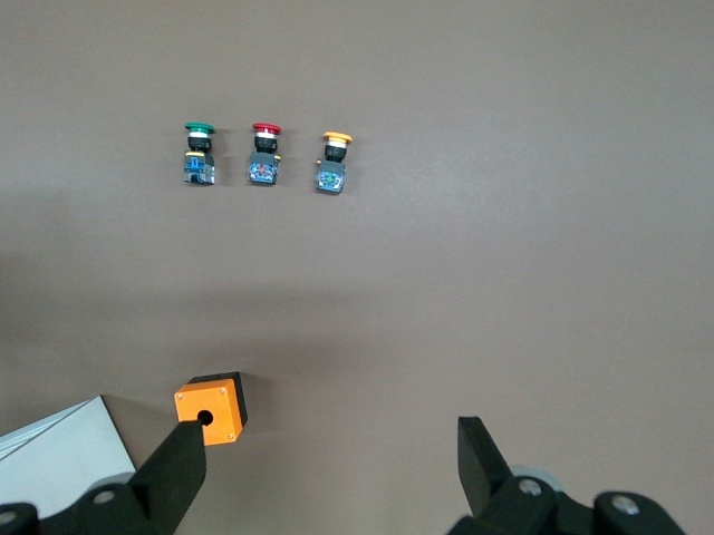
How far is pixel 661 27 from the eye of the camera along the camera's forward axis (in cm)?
58.1

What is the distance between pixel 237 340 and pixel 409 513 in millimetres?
374

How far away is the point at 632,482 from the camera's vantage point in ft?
2.13

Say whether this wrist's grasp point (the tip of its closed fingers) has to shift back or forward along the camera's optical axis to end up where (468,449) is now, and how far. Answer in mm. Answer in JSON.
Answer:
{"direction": "back", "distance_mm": 30}

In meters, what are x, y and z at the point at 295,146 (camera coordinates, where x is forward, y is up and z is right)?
(0.602, 0.171, -0.090)

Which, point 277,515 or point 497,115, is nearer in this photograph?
point 497,115

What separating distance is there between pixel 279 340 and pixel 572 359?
16.96 inches

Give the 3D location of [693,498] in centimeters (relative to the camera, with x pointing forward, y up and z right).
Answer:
(65.1, -34.9, 50.6)

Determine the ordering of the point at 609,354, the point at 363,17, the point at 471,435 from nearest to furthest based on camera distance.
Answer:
1. the point at 471,435
2. the point at 363,17
3. the point at 609,354

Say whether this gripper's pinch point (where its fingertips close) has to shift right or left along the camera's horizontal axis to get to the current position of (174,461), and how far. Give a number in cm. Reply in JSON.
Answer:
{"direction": "left", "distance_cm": 4.3}

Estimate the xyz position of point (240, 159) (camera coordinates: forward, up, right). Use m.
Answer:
(0.604, 0.154, -0.167)

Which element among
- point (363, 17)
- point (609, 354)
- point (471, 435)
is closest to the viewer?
point (471, 435)

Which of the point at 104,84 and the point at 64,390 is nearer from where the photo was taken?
the point at 104,84

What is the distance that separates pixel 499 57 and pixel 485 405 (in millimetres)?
495

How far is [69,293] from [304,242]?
35.1 cm

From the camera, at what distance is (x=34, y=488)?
47.8 cm

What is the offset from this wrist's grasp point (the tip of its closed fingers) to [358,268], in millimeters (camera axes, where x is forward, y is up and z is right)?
(454, 61, 9)

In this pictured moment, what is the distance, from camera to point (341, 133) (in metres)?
0.60

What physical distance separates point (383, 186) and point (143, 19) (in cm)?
39.9

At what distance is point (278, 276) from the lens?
0.62 m

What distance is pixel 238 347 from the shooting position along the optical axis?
2.069 ft

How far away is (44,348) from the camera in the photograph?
0.63 meters

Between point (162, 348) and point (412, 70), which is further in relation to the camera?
point (162, 348)

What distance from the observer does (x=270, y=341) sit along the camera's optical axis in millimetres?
630

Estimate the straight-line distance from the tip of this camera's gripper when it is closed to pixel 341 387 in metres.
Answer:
0.49

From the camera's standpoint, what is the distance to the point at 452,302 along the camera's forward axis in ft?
2.04

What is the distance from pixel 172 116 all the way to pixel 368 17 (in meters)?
0.30
